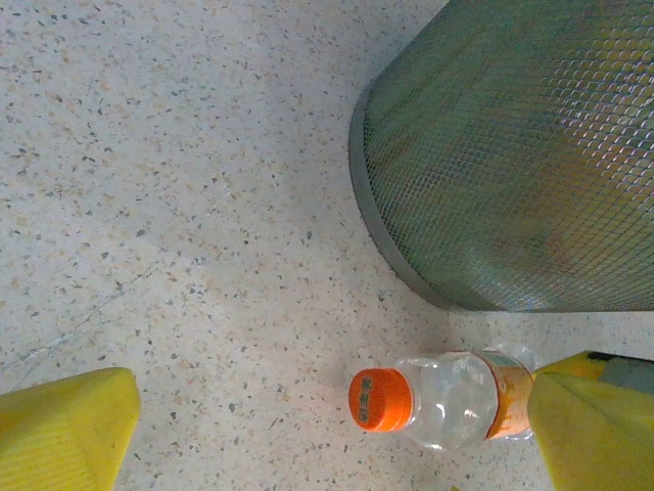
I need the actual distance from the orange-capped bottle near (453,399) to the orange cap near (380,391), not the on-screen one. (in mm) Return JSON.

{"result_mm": 44}

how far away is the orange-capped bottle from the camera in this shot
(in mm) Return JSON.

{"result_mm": 208}

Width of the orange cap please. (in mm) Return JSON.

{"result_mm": 33}

